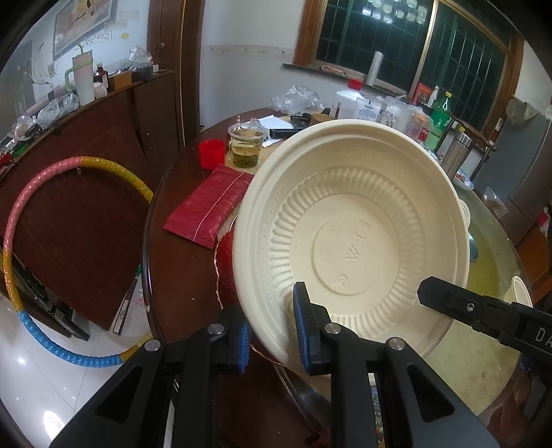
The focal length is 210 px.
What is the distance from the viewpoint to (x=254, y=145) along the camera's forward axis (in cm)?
37.5

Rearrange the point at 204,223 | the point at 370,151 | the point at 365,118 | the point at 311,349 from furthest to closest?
the point at 365,118, the point at 204,223, the point at 370,151, the point at 311,349

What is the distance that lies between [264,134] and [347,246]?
321 millimetres

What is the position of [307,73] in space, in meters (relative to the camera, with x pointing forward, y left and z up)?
(1.213, -0.247, 1.161)

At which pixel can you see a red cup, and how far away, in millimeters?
(212, 154), 371 millimeters

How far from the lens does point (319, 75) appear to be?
1.198m

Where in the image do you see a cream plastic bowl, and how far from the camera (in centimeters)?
(345, 224), 13.4 centimeters

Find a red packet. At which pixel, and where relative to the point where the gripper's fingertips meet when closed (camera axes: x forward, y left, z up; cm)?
(207, 206), offset (17.5, 9.9, 7.5)

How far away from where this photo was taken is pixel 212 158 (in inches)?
14.85

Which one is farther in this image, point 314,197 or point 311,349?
point 314,197

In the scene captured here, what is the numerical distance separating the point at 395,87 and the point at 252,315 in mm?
1851

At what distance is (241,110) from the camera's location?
1531 mm

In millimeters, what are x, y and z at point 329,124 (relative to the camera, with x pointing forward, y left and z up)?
(98, -29, 57)

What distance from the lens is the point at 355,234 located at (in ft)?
0.438

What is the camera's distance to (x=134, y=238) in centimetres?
95.1

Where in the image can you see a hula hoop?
(20, 206)

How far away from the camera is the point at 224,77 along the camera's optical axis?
1.323m

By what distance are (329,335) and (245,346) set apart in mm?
32

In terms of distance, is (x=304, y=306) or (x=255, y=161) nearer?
(x=304, y=306)

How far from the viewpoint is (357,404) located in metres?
0.041

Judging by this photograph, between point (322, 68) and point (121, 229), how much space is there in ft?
5.314
